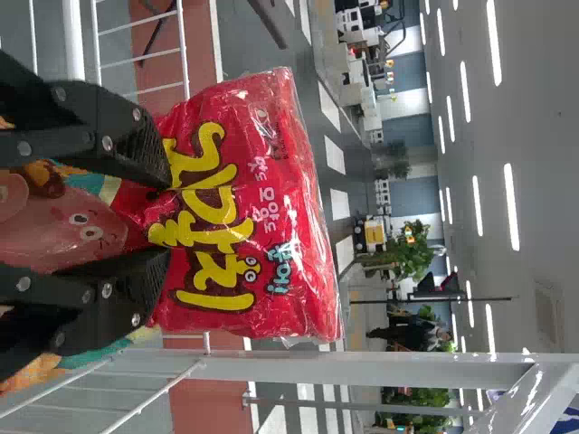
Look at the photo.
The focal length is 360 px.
Of the spot at [237, 154] and the spot at [33, 141], the one farther from the camera is the spot at [237, 154].
The spot at [107, 126] lies at roughly 128 mm from the camera.
Of the spot at [42, 341] and the spot at [209, 323], the more remote from the camera is the spot at [209, 323].
Measured point to point, the spot at [107, 126] and the spot at [42, 341] are 75 mm apart.
The straight-line distance between the spot at [243, 81] and the spot at [237, 154] is 48 mm.
The spot at [249, 127] has a depth from the camera of 187 mm.
The spot at [243, 81] sits 200 mm from the camera.
